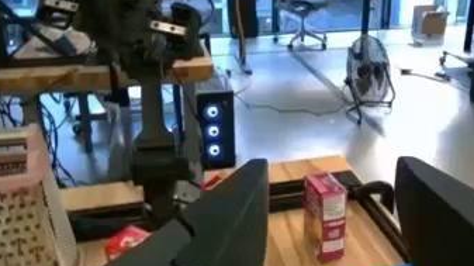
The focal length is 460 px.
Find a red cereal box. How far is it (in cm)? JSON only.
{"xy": [324, 190], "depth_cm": 69.4}
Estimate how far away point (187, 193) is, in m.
0.819
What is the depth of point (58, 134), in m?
2.896
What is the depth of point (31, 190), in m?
0.605
